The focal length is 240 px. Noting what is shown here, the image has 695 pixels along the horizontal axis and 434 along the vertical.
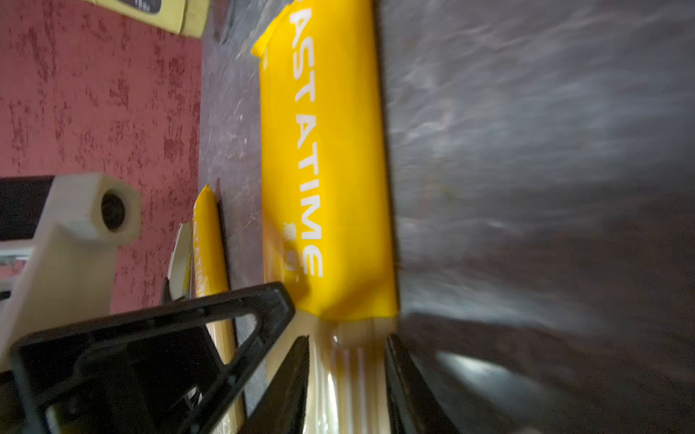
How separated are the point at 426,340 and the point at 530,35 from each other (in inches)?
3.75

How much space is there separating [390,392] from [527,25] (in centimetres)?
11.1

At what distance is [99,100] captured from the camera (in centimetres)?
39.6

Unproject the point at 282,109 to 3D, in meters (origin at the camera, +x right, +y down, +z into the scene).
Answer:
(-0.031, -0.048, 0.124)

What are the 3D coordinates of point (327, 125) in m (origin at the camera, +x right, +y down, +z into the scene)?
(-0.007, -0.033, 0.101)

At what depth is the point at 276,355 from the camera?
0.139 m

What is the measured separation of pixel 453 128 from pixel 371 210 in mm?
40

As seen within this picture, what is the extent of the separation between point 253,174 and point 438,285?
0.190m

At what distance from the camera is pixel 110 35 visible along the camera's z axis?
39.2cm

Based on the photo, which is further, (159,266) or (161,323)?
(159,266)

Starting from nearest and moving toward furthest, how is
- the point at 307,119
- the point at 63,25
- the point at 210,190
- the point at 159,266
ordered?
the point at 307,119, the point at 210,190, the point at 63,25, the point at 159,266

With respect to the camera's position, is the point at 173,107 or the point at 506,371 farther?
the point at 173,107

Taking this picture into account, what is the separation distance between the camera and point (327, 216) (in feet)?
0.326

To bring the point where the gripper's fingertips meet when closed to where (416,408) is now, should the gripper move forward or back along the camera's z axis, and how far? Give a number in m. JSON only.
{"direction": "back", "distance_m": 0.033}

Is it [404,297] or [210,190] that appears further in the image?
[210,190]

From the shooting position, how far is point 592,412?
57mm

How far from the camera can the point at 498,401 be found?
7.3 cm

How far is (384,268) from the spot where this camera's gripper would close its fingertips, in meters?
0.034

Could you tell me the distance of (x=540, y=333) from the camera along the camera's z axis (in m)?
0.065

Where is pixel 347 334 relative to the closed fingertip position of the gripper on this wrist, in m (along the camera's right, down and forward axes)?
(0.003, -0.005, 0.001)

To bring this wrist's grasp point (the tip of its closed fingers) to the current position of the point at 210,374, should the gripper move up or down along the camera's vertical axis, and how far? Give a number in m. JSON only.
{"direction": "down", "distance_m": 0.039}

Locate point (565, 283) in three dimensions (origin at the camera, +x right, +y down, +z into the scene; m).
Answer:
(0.055, 0.017, 0.061)

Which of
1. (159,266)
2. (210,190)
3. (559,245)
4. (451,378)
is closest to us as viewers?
(559,245)

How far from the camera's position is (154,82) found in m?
0.435

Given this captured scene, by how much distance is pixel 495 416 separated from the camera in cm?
7.3

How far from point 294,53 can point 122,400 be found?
0.142 m

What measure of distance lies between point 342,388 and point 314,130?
3.83 inches
